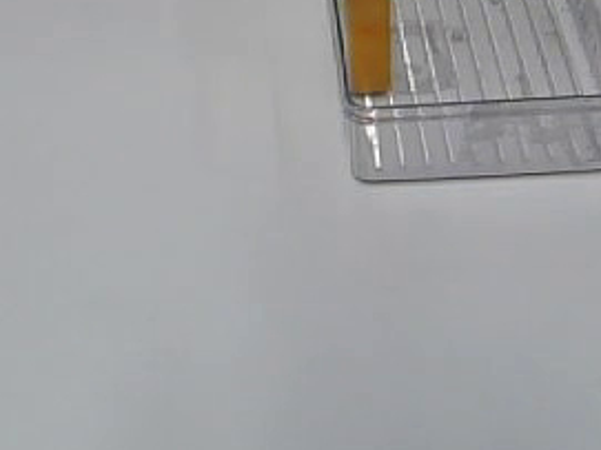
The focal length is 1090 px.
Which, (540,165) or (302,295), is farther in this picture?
(540,165)

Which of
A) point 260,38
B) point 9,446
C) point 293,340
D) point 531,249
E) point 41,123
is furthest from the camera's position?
point 260,38

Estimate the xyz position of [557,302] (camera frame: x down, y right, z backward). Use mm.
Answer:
(31, 102, -441)

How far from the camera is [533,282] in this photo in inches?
17.60

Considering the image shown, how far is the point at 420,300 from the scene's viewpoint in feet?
1.443

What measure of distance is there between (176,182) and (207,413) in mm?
118

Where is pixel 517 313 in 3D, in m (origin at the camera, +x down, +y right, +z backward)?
(0.035, 0.086, -0.436)

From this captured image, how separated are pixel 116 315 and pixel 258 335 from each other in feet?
0.189

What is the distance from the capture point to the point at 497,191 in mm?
479

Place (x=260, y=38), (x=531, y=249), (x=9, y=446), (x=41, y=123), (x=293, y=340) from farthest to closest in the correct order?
(x=260, y=38)
(x=41, y=123)
(x=531, y=249)
(x=293, y=340)
(x=9, y=446)

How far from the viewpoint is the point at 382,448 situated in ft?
1.300

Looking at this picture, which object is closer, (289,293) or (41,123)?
(289,293)

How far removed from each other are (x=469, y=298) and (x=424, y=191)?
59 mm

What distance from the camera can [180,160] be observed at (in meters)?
0.489

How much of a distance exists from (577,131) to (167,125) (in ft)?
0.598

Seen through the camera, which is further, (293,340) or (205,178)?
(205,178)

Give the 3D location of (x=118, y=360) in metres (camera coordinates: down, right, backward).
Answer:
(0.052, -0.070, -0.420)

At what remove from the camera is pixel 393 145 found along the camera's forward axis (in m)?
0.473

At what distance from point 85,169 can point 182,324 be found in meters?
0.097

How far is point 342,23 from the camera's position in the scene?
50.3 cm

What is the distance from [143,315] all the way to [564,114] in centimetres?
19.2

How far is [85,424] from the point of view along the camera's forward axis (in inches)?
15.80

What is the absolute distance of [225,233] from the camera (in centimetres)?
46.2
